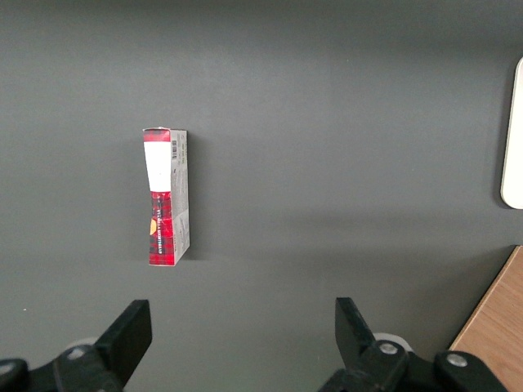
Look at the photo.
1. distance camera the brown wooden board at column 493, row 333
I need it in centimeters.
About 52.0 cm.
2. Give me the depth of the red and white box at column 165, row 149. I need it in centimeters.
About 43.9 cm.
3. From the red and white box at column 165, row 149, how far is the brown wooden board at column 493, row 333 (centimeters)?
About 59.8 cm.
